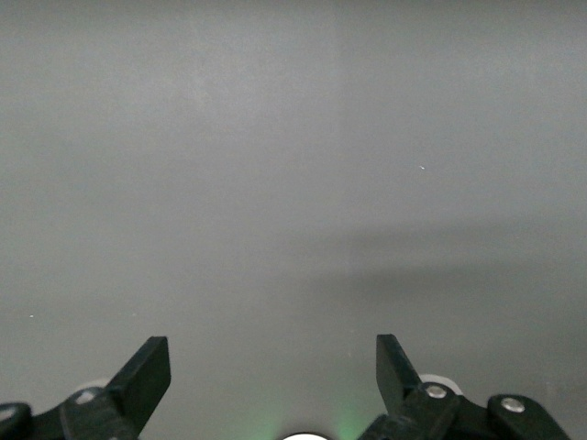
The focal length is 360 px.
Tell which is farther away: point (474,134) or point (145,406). point (474,134)
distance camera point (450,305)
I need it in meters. 0.601
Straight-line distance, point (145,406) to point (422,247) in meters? 0.524
